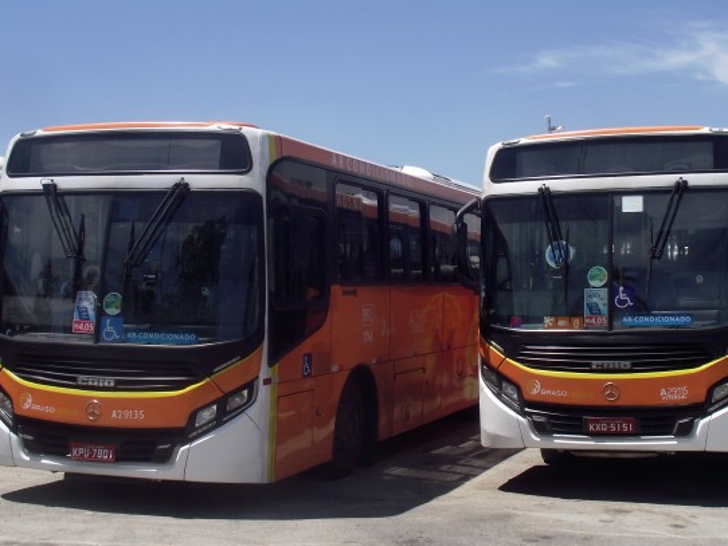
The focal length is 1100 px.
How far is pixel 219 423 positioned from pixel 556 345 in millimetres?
3268

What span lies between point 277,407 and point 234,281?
116 cm

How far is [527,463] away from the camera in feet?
42.1

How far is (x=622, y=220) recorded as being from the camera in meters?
10.3

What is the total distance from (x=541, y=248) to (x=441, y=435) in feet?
17.7

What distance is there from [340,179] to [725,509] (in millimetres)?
4887

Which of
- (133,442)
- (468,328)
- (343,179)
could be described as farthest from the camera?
(468,328)

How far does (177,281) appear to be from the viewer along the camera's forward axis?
30.3ft

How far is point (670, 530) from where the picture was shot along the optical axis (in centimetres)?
903

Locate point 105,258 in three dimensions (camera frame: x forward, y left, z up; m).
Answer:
(9.38, 2.20, 0.13)

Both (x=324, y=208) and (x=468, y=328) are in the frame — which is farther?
(x=468, y=328)

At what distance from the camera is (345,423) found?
11.2 metres

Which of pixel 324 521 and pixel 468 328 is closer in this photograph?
pixel 324 521

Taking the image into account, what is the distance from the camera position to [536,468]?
12418 millimetres

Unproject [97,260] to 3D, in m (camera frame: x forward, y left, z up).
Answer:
(9.41, 2.28, 0.10)

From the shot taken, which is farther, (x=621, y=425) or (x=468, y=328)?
(x=468, y=328)

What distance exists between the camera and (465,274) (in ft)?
37.9

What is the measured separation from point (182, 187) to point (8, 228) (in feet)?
5.70

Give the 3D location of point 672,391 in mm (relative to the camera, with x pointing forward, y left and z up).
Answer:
(9921, -2797, -1073)

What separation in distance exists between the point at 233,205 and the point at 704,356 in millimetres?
4437

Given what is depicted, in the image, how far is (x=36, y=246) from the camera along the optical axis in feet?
31.8

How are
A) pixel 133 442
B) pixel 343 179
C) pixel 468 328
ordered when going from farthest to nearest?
pixel 468 328 > pixel 343 179 > pixel 133 442

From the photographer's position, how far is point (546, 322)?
10.4 m
